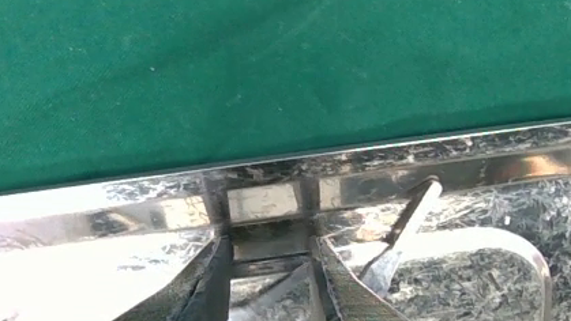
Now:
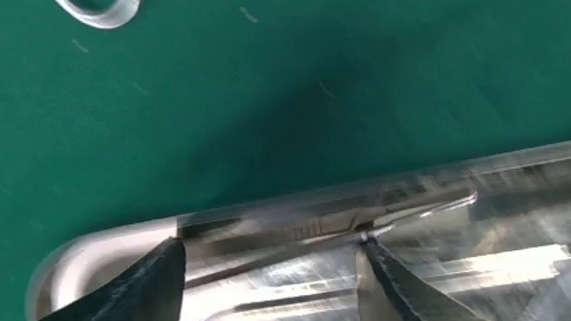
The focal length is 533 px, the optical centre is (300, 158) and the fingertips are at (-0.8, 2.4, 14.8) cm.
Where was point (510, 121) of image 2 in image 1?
[335, 114]
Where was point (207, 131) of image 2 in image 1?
[23, 100]
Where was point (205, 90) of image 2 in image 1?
[19, 54]
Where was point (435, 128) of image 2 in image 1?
[265, 116]
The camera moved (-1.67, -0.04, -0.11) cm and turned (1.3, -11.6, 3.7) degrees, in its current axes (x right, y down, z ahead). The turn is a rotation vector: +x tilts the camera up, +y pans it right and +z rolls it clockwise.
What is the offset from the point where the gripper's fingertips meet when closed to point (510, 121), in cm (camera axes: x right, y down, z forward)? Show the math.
Same point in image 1: (335, 114)
Lens distortion: small
Without the rotation = (335, 114) rotated by (-1.3, 11.6, -3.7) degrees = (443, 119)
Disparity in x = 443 − 510 = -67 px
Pixels from centre = 443 − 300 = 143 px
Depth = (focal length × move right − pixels from centre × move ahead) / disparity = (533 × (-1.67) − 143 × (-0.11)) / (-67) = (-890.11 − (-15.73)) / (-67) = -874.38 / (-67) = 13.1 cm
Right of the camera = (x − centre x) × depth / focal length = (510 − 300) × 13.1 / 533 = 5.2 cm
Down from the camera = (y − centre y) × depth / focal length = (121 − 158) × 13.1 / 533 = -0.9 cm
From the fingertips = (right, down, depth) − fingertips = (5.2, -0.9, 13.1) − (-0.8, 2.4, 14.8) = (6.0, -3.3, -1.7) cm
Between the fingers? no
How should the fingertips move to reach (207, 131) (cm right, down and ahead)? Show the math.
Same point in image 1: (23, 100)
Lens distortion: small
Without the rotation = (23, 100) rotated by (-1.3, 11.6, -3.7) degrees = (146, 130)
Disparity in x = 146 − 207 = -61 px
Pixels from centre = 146 − 300 = -154 px
Depth = (focal length × move right − pixels from centre × move ahead) / disparity = (533 × (-1.67) − (-154) × (-0.11)) / (-61) = (-890.11 − 16.94) / (-61) = -907.05 / (-61) = 14.9 cm
Right of the camera = (x − centre x) × depth / focal length = (207 − 300) × 14.9 / 533 = -2.6 cm
Down from the camera = (y − centre y) × depth / focal length = (131 − 158) × 14.9 / 533 = -0.8 cm
From the fingertips = (right, down, depth) − fingertips = (-2.6, -0.8, 14.9) − (-0.8, 2.4, 14.8) = (-1.8, -3.2, 0.1) cm
Between the fingers? no
